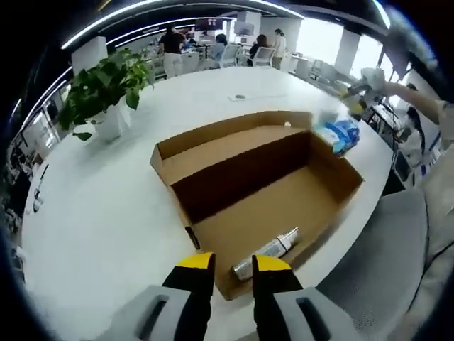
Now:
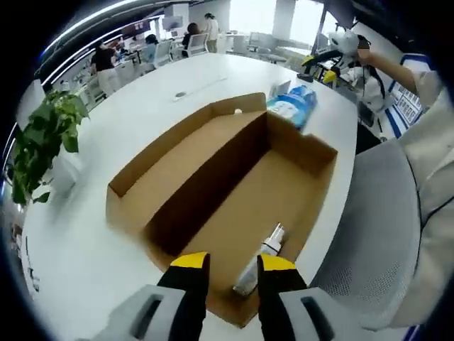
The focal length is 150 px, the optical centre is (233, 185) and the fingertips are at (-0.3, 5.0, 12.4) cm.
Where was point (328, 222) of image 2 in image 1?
[339, 243]
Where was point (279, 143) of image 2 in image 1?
[316, 162]
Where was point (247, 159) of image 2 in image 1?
[284, 166]
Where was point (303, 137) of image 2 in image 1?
[337, 159]
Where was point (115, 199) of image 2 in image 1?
[159, 158]
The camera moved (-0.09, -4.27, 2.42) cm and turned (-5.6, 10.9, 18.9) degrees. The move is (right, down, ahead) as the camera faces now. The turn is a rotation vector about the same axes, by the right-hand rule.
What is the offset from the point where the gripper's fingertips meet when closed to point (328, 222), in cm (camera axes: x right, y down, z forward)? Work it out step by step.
Match in image 1: (339, 243)
Lens distortion: large, but it mostly cancels out here
With the camera's turn undone = (339, 243) rotated by (5.6, -10.9, -18.9) degrees = (308, 194)
Parallax in y = 194 - 222 = -28 px
Pixels from centre = 194 - 185 = 9 px
Depth = (focal length * move down - pixels from centre * move ahead) / parallax = (150 * (-4.27) - 9 * 2.42) / (-28) = (-640.5 - 21.78) / (-28) = -662.28 / (-28) = 23.7 cm
Right of the camera: about 17.8 cm
Down from the camera: about 6.8 cm
Offset = (right, down, depth) - fingertips = (17.8, 6.8, 23.7) - (-0.3, 5.0, 12.4) = (18.1, 1.8, 11.3) cm
Between the fingers? no
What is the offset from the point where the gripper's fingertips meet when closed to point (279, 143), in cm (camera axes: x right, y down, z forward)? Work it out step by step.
Match in image 1: (316, 162)
Lens distortion: too large to triangulate
Depth by eye: about 28.6 cm
Right of the camera: about 9.3 cm
Down from the camera: about -8.6 cm
Offset = (right, down, depth) - fingertips = (9.3, -8.6, 28.6) - (-0.3, 5.0, 12.4) = (9.6, -13.6, 16.2) cm
Between the fingers? no
